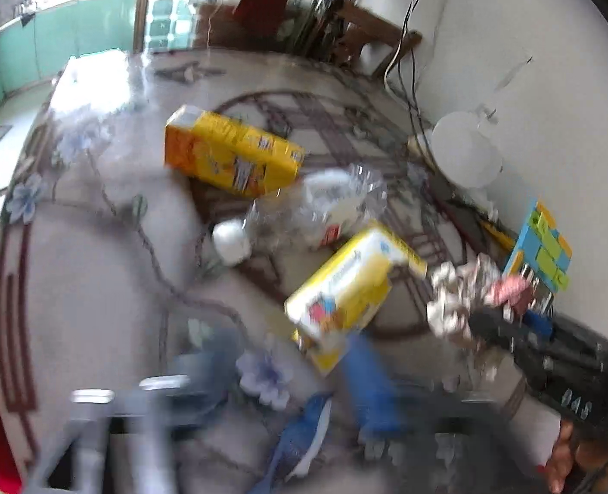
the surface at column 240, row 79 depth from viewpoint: 0.388 m
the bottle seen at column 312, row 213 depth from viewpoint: 0.224 m
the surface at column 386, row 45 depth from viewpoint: 0.641 m
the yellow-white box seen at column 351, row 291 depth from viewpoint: 0.188 m
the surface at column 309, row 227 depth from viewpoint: 0.225 m
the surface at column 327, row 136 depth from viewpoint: 0.375 m
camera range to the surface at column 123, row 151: 0.232 m
